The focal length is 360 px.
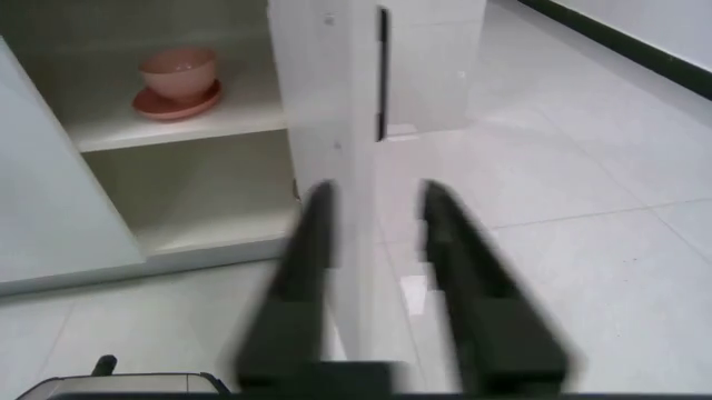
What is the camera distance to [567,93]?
1400mm

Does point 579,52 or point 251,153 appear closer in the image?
point 251,153

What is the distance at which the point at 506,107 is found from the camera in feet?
4.46

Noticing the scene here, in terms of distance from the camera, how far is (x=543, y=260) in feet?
2.94

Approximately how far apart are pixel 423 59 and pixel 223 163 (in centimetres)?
69.2

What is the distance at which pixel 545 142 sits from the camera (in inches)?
47.76

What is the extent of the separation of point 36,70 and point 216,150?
1.385 feet

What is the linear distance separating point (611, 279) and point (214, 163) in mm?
1043

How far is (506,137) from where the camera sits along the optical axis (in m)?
1.24

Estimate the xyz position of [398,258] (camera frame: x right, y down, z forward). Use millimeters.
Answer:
(120, 144, 923)

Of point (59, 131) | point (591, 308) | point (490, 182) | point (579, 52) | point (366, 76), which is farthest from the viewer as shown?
point (579, 52)

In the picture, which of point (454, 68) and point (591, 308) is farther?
point (454, 68)

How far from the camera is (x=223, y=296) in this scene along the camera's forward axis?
83.9 cm

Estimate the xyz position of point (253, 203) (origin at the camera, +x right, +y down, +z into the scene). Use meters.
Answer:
(-0.239, 0.004, 0.878)

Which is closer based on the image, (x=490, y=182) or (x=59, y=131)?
(x=59, y=131)

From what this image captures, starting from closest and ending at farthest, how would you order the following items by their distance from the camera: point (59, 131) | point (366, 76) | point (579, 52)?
point (366, 76), point (59, 131), point (579, 52)

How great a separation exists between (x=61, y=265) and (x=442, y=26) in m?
1.16

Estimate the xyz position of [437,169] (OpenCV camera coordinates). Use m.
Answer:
(0.272, -0.104, 1.144)

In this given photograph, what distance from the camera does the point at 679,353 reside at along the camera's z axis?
73.6 centimetres

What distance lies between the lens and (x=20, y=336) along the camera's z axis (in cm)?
79.8

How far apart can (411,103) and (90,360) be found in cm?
109.6

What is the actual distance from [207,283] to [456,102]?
0.97m

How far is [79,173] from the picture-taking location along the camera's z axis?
638 millimetres
